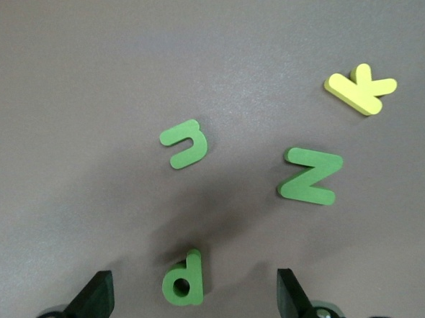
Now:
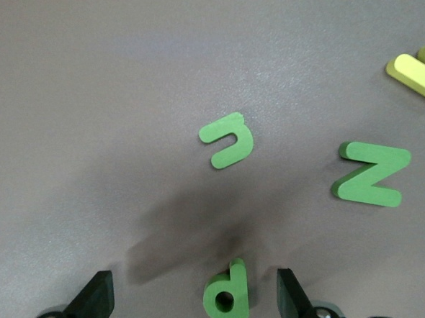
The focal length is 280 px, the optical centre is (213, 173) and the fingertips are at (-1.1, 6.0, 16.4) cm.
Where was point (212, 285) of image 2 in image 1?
[171, 273]
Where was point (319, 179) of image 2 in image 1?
[266, 180]
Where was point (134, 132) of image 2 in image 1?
[103, 135]
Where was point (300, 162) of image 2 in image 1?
[250, 165]
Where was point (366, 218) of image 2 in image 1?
[306, 214]
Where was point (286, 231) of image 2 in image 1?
[237, 225]
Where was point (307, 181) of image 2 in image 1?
[256, 181]
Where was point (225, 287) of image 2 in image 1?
[182, 274]
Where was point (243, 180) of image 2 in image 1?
[199, 179]
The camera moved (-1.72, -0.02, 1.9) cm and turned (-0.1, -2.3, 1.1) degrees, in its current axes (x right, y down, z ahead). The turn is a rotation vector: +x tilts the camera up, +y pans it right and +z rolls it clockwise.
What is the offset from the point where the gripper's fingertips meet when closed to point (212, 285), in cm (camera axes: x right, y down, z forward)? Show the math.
Match in image 1: (171, 273)
Lens distortion: small
Without the rotation = (171, 273) rotated by (0.1, 2.3, -1.1) degrees = (184, 273)
Parallax in x = 184 - 212 = -28 px
Pixels from centre = 184 - 213 = -29 px
Depth = (focal length * move right - pixels from centre * move ahead) / parallax = (280 * (-1.72) - (-29) * 1.9) / (-28) = (-481.6 - (-55.1)) / (-28) = -426.5 / (-28) = 15.2 cm
Right of the camera = (x - centre x) * depth / focal length = (212 - 213) * 15.2 / 280 = -0.1 cm
Down from the camera = (y - centre y) * depth / focal length = (285 - 173) * 15.2 / 280 = 6.1 cm
Offset = (right, down, depth) - fingertips = (-0.1, 6.1, 15.2) - (-1.1, 6.0, 16.4) = (1.0, 0.1, -1.2) cm
Between the fingers? yes
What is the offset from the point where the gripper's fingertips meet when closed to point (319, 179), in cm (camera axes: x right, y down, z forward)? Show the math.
Match in image 1: (266, 180)
Lens distortion: small
Without the rotation = (266, 180) rotated by (0.1, 2.3, -1.1) degrees = (278, 178)
Parallax in x = 278 - 319 = -41 px
Pixels from centre = 278 - 213 = 65 px
Depth = (focal length * move right - pixels from centre * move ahead) / parallax = (280 * (-1.72) - 65 * 1.9) / (-41) = (-481.6 - 123.5) / (-41) = -605.1 / (-41) = 14.8 cm
Right of the camera = (x - centre x) * depth / focal length = (319 - 213) * 14.8 / 280 = 5.6 cm
Down from the camera = (y - centre y) * depth / focal length = (179 - 173) * 14.8 / 280 = 0.3 cm
Offset = (right, down, depth) - fingertips = (5.6, 0.3, 14.8) - (-1.1, 6.0, 16.4) = (6.7, -5.7, -1.6) cm
Between the fingers? no
